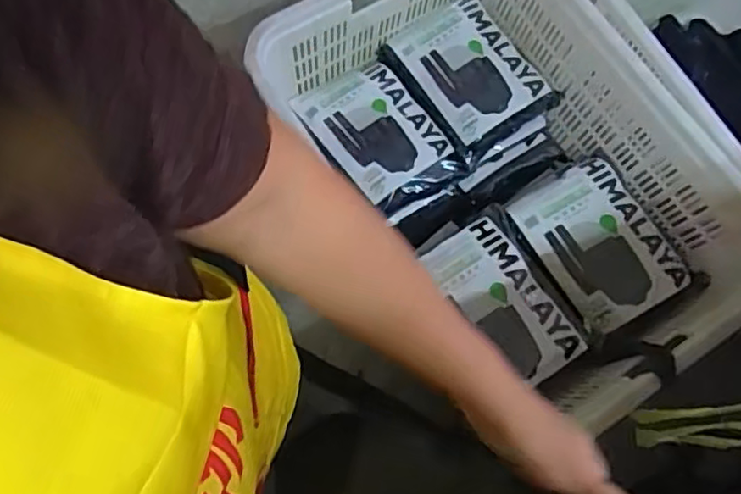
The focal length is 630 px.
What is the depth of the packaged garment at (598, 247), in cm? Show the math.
Edge pixels: (548, 178), (645, 315)
True size: about 30.0 cm
Apparent size = sqrt((645 - 548)^2 + (315 - 178)^2) = 168 px
Depth = focal length * true size / apparent size = 630 * 30.0 / 168 = 112.5 cm
